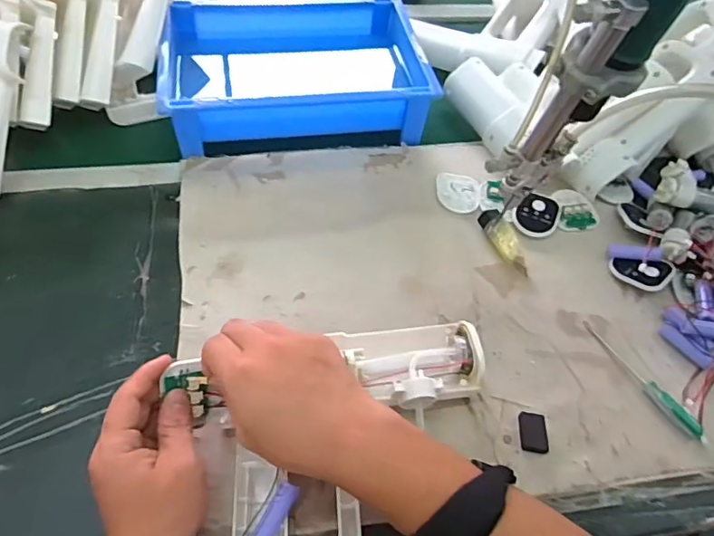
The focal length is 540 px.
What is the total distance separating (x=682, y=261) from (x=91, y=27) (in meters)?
0.699

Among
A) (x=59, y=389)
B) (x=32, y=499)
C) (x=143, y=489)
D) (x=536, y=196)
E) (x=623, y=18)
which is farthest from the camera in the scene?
(x=536, y=196)

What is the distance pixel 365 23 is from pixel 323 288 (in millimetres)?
425

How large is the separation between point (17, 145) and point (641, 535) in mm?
753

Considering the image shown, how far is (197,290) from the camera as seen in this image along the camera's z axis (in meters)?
0.510

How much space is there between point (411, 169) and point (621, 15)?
1.247 ft

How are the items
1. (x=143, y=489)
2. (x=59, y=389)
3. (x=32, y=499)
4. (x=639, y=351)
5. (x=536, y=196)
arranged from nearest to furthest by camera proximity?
(x=143, y=489) → (x=32, y=499) → (x=59, y=389) → (x=639, y=351) → (x=536, y=196)

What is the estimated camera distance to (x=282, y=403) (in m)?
0.321

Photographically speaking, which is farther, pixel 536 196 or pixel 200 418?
pixel 536 196

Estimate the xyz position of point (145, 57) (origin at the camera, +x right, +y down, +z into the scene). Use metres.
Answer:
(-0.243, -0.242, 0.617)

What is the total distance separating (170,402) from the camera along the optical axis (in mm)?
372

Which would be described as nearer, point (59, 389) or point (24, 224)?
point (59, 389)

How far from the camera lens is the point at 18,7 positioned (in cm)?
57.6

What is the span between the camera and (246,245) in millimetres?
547

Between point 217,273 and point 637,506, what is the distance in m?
0.412

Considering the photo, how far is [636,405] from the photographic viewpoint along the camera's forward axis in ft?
1.533

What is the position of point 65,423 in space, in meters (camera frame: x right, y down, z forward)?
(-0.229, 0.122, 0.421)

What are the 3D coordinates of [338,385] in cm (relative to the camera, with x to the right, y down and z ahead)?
(-1.2, 7.4, 33.9)

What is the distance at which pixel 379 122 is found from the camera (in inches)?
25.24

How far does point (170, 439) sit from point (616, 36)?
13.92 inches

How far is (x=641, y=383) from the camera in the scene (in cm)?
47.8

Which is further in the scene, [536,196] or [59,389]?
[536,196]

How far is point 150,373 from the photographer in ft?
1.214
